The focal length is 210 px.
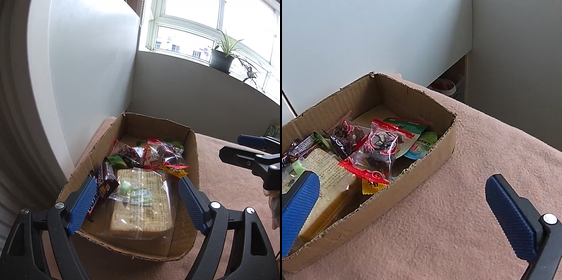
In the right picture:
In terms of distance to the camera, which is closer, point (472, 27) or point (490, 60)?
point (472, 27)

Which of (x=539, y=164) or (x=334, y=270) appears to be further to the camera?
(x=539, y=164)

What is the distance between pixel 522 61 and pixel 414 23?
399 millimetres

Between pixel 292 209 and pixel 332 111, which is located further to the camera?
pixel 332 111

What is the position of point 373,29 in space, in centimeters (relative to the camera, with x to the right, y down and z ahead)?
(-8.9, -20.7, 34.1)

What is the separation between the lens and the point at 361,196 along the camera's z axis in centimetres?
22.2

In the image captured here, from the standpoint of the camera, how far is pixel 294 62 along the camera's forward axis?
0.25 metres

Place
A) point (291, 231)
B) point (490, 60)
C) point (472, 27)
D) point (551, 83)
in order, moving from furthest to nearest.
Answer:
1. point (490, 60)
2. point (472, 27)
3. point (551, 83)
4. point (291, 231)

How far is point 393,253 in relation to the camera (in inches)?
7.49

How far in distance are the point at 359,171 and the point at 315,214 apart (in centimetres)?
6.7

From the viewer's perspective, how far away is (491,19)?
0.56 metres

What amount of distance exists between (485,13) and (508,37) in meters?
0.11

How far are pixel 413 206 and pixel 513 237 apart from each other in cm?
15.8

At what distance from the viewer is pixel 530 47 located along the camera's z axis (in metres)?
0.54

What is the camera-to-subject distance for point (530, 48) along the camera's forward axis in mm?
546

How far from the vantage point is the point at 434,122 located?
0.26 m

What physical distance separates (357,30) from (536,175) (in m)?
0.36

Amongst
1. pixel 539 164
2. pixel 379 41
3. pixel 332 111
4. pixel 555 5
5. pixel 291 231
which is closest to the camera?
pixel 291 231

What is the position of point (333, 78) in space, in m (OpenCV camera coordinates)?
(-0.155, -0.107, 0.327)

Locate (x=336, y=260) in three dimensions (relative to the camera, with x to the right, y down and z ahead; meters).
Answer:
(-0.087, 0.135, 0.183)

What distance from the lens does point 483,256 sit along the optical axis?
18.3 centimetres

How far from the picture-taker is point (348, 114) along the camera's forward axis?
0.981ft

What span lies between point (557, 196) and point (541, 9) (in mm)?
524
